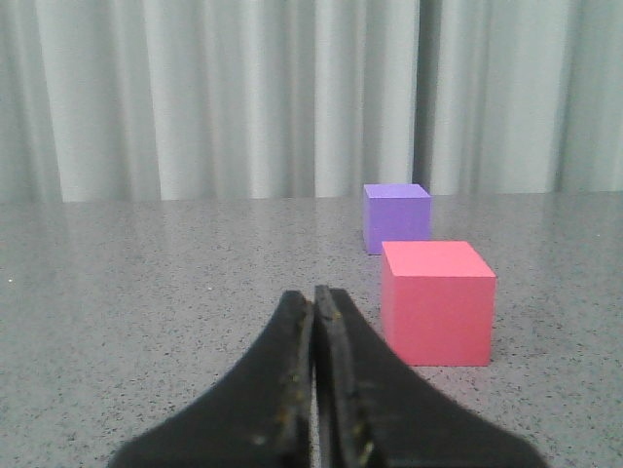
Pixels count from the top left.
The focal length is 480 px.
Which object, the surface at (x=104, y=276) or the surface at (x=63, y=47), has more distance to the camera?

The surface at (x=63, y=47).

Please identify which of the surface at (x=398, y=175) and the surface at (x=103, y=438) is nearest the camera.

The surface at (x=103, y=438).

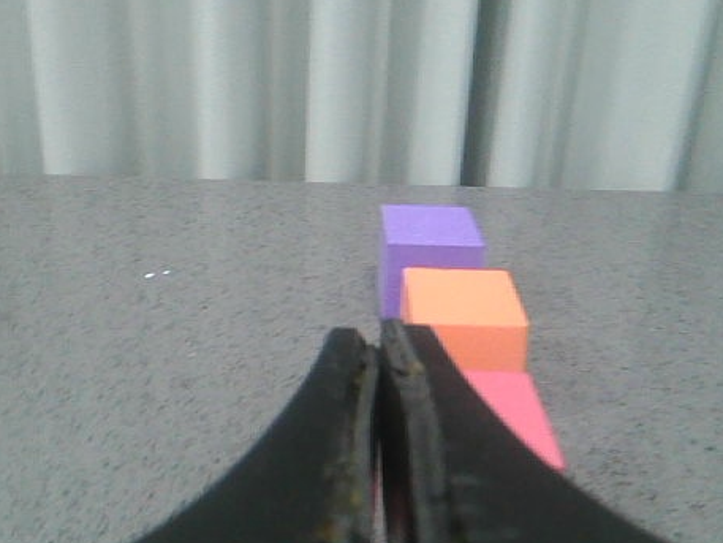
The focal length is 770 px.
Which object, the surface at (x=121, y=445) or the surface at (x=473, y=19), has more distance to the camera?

The surface at (x=473, y=19).

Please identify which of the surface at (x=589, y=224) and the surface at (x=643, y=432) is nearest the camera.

The surface at (x=643, y=432).

